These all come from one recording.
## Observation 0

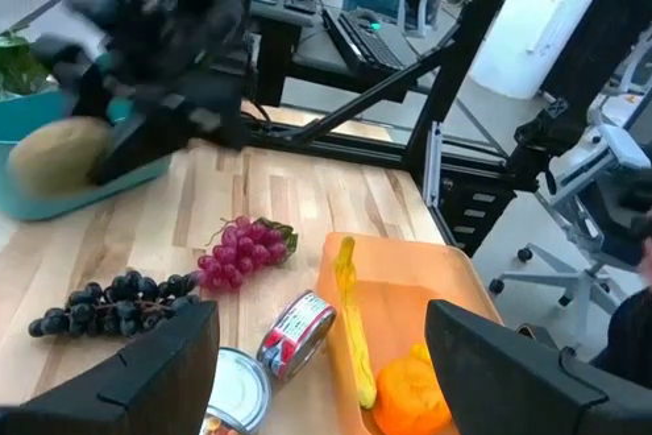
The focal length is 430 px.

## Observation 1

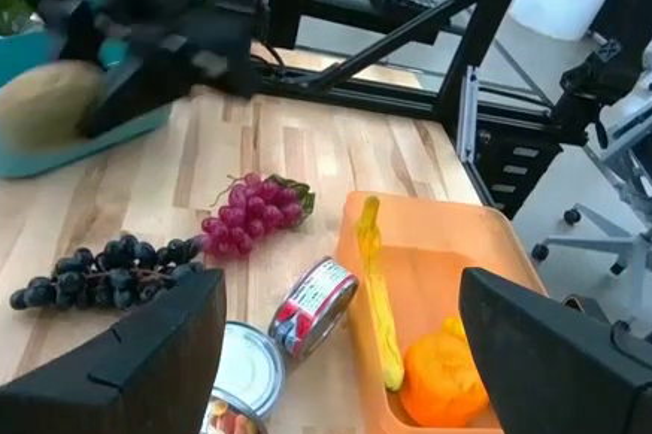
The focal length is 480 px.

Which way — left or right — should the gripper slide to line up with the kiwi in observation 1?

Left

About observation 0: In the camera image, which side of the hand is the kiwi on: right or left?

Left

